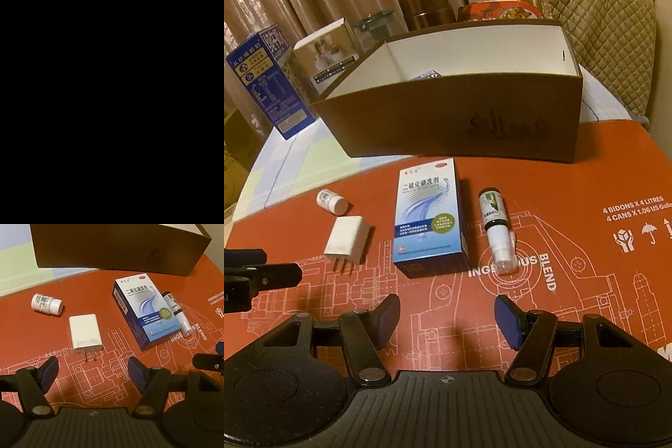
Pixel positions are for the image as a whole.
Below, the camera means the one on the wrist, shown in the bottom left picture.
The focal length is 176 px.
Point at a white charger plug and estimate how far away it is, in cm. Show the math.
Position in the image: (84, 333)
Edge pixels: (83, 315), (88, 352)
Apparent size = sqrt((88 - 83)**2 + (352 - 315)**2) = 37 px
Real size ~ 5.5 cm
Distance from the camera = focal length * real size / apparent size = 176 * 5.5 / 37 = 26.2 cm
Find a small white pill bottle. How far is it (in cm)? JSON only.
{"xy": [47, 304], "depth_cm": 26.9}
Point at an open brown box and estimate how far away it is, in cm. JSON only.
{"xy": [117, 248], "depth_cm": 30.0}
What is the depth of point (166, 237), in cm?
27.5
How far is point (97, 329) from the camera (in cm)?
25.3
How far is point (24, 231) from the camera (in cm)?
39.6
